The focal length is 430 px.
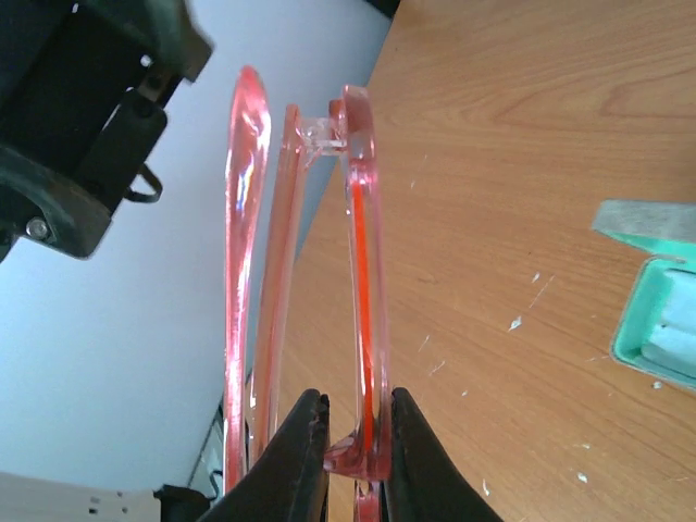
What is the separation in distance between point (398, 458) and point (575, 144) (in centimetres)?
33.4

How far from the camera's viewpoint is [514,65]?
0.408 metres

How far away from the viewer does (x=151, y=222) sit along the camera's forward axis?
2.143 ft

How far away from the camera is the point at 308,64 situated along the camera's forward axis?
0.697m

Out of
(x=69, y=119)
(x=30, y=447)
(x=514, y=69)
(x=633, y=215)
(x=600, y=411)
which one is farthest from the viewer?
(x=30, y=447)

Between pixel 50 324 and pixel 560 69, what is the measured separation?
726mm

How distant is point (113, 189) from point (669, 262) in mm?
288

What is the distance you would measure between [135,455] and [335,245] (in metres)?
0.525

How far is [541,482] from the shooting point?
27.3cm

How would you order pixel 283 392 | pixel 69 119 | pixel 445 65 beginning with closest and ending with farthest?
pixel 69 119
pixel 445 65
pixel 283 392

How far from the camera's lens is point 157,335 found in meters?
0.700

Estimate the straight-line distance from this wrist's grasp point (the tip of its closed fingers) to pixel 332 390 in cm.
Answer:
42.3

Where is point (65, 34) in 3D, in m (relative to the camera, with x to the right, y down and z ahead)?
(-0.104, -0.083, 0.156)

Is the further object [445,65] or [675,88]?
[445,65]

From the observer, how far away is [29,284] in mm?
602

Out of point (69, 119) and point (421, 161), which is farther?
point (421, 161)

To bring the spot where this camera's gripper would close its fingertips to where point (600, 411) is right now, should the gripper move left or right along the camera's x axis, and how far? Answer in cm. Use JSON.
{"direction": "right", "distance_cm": 15.3}

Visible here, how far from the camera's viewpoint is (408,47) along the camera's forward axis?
1.965 ft

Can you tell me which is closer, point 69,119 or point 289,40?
point 69,119

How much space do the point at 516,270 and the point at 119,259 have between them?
1.878 ft

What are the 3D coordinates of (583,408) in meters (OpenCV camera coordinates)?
(0.149, 0.094, 0.265)

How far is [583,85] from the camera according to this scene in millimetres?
337

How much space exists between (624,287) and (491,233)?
123 mm

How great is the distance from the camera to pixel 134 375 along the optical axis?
0.700 metres

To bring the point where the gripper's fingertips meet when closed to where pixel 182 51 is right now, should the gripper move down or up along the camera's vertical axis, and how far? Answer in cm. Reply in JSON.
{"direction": "up", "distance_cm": 10.3}

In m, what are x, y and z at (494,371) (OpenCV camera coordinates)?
(0.113, 0.087, 0.327)

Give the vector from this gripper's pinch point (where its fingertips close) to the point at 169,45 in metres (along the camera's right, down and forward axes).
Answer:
(-0.064, -0.108, 0.053)
